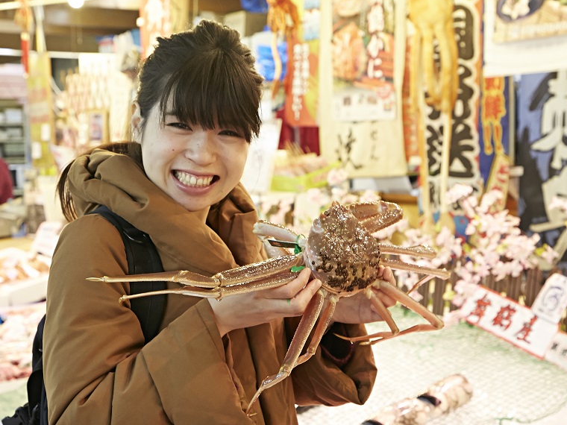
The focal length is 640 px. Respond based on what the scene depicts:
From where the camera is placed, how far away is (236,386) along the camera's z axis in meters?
1.02

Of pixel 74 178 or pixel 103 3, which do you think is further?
pixel 103 3

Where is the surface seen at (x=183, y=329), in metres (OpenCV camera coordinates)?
(-0.15, 0.17, 0.95)

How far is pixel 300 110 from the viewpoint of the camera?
4.03 m

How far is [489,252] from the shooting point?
2762 millimetres

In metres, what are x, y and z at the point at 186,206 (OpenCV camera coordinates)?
(-0.16, -0.01, 1.08)

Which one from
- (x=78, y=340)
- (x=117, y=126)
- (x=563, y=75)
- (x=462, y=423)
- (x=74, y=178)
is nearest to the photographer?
(x=78, y=340)

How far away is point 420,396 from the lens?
2.06m

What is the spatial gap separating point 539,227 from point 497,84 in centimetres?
71

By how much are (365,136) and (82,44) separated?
13.2ft

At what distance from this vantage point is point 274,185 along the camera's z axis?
13.3ft

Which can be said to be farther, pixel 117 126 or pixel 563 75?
pixel 117 126

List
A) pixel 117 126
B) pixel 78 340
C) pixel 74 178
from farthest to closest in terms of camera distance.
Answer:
pixel 117 126 > pixel 74 178 > pixel 78 340

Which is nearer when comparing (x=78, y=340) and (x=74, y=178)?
(x=78, y=340)

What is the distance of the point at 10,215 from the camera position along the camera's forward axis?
5.19 meters

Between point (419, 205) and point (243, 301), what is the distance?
8.61 ft

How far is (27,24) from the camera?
6.01 metres

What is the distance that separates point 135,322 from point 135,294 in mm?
44

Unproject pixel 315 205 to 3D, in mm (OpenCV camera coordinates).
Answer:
(178, -39, 3534)

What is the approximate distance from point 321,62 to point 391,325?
292 cm

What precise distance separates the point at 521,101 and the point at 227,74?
240 cm

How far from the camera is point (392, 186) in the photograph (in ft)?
12.1

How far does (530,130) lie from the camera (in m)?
3.04
